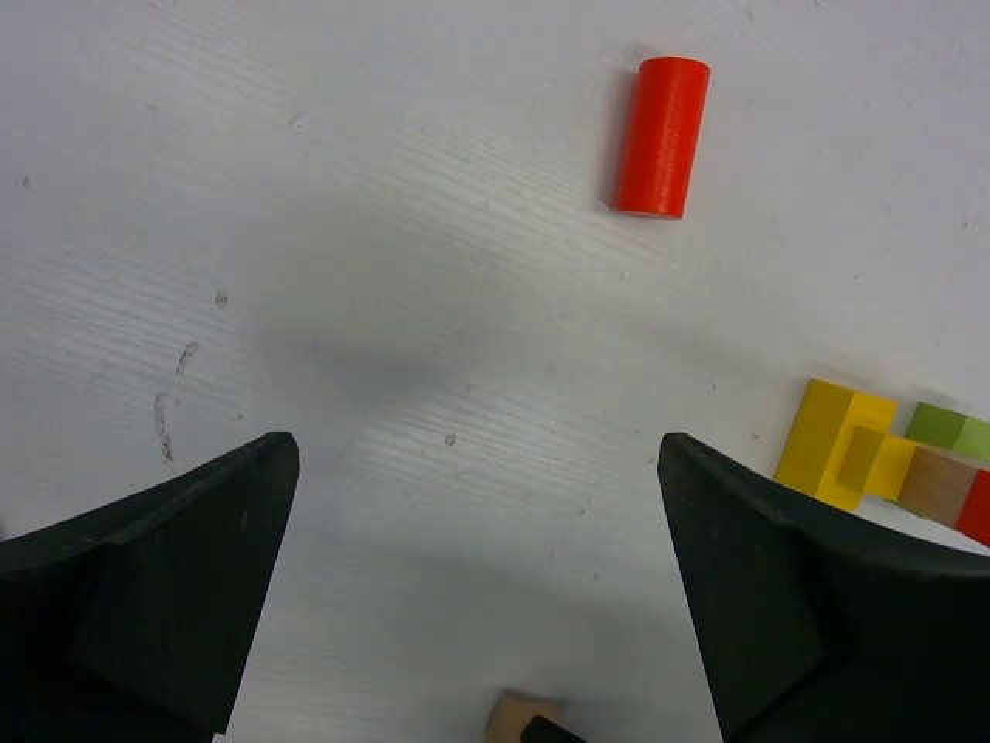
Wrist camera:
> Which object has the larger distance to the gripper's fingertips, the green block located at <936, 426> or the red cylinder?
The green block
> Starting from the red cylinder, which way in the image do you go to reach the yellow block located at <877, 457>: up or down?
Down
> After a forward step of 2 cm, would the gripper's fingertips sit beyond the yellow block located at <877, 457>? Answer yes or no.
No
> which way from the yellow block located at <877, 457> are the jaws in the image, right or left?
Left
